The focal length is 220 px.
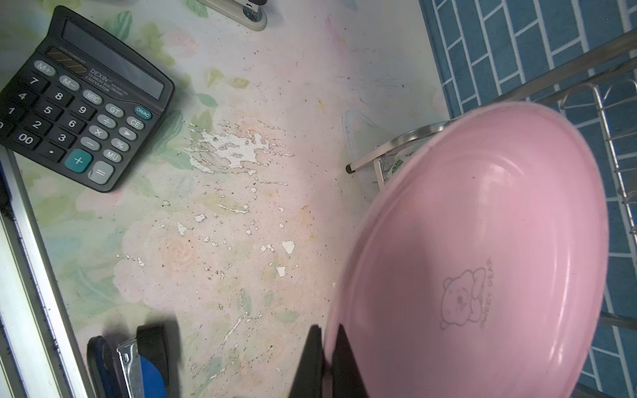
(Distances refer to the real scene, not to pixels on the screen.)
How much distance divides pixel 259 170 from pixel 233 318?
19.6 cm

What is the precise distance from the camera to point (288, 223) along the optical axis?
34.6 centimetres

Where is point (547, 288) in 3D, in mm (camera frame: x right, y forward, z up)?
(147, 147, -49)

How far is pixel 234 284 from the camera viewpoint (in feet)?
1.007

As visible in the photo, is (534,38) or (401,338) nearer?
(401,338)

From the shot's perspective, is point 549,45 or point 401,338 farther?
point 549,45

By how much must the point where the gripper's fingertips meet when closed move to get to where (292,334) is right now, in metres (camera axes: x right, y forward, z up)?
(-0.046, 0.239, -0.125)

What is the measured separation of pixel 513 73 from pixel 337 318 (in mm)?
599

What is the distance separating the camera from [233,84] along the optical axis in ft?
1.083

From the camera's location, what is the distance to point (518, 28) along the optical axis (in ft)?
1.395

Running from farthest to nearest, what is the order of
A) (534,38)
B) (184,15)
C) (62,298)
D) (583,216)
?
(534,38)
(184,15)
(62,298)
(583,216)

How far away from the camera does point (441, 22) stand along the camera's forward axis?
53.7 cm

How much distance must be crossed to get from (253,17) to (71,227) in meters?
0.352

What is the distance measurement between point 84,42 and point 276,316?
14.61 inches

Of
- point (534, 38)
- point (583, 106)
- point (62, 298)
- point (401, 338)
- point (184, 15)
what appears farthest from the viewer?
point (534, 38)

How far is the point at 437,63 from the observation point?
0.538 meters

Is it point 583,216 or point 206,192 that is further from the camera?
point 206,192

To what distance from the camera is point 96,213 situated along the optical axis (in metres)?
0.254

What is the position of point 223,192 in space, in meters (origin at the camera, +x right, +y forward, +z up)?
(-0.139, 0.311, 0.020)

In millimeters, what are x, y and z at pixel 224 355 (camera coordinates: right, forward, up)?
(-131, 294, -181)

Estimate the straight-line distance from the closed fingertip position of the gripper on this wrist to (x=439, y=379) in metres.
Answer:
0.082

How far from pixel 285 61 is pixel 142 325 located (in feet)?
1.308

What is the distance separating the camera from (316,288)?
355mm

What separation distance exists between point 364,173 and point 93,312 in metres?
0.406

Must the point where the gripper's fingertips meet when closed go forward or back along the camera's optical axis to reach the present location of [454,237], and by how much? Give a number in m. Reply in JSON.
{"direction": "forward", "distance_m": 0.025}

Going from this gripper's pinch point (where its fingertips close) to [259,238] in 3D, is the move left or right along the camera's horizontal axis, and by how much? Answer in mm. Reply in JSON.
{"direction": "left", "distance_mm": 93}

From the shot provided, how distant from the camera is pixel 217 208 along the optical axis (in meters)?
0.306
